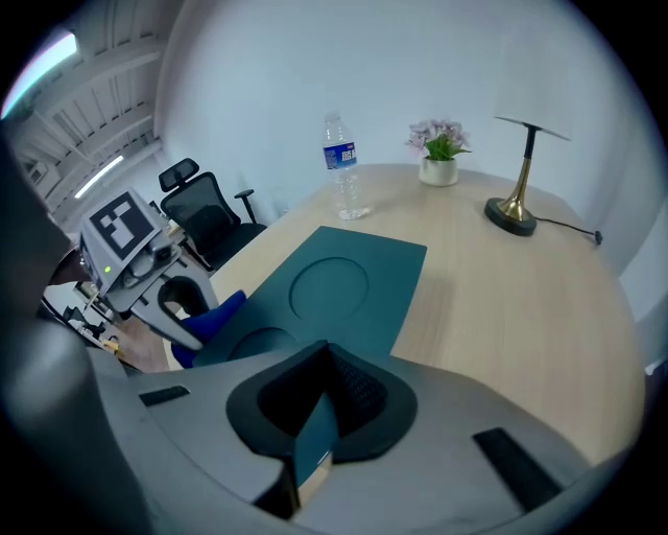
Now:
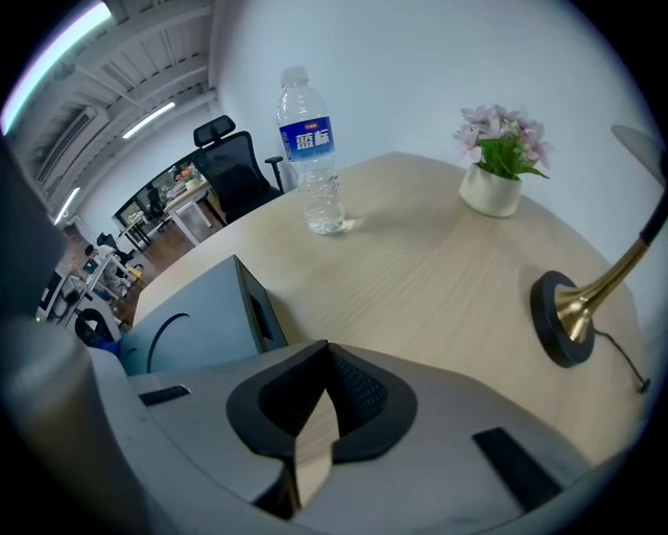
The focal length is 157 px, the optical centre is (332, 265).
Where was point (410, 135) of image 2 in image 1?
[367, 150]
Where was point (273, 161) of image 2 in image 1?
[243, 195]
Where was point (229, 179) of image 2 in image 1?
[201, 220]
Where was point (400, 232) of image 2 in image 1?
[399, 206]
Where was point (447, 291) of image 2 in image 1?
[441, 222]
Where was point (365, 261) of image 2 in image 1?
[392, 223]
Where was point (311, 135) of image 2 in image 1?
[350, 152]
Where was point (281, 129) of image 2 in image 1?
[329, 148]
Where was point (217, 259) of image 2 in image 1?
[265, 260]
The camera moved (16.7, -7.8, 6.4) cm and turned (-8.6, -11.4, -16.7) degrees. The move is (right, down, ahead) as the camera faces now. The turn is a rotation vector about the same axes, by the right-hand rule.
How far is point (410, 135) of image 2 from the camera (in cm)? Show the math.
Match in image 1: (367, 150)
Lens distortion: too large to triangulate
Depth ≈ 44.8 cm
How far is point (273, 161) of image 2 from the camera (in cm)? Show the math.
Match in image 1: (243, 195)
Lens distortion: too large to triangulate
Depth ≈ 96.4 cm
